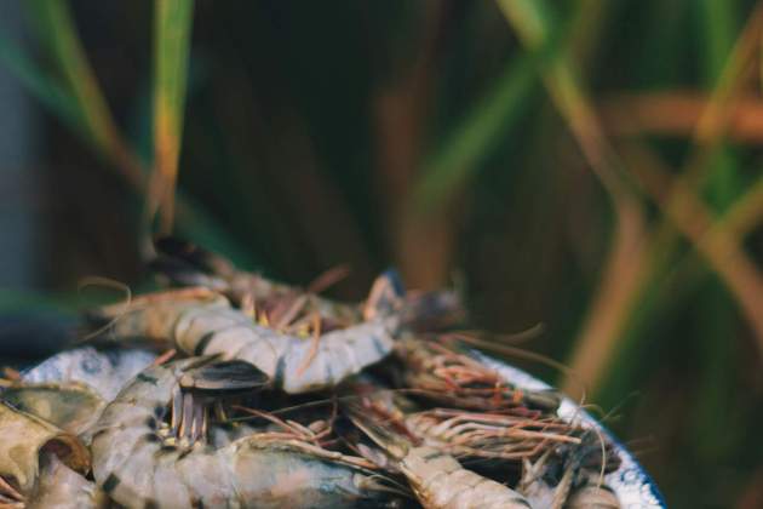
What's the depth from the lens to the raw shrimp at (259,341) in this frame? Around 56.0 centimetres.
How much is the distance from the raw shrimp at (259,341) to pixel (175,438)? approx 5.6 centimetres
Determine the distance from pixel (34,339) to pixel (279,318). It's about 19.3 centimetres.
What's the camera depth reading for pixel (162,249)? 63.1 centimetres, roughly.
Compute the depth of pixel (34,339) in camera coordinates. 75.3 centimetres or so.
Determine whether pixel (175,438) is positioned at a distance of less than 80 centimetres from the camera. Yes
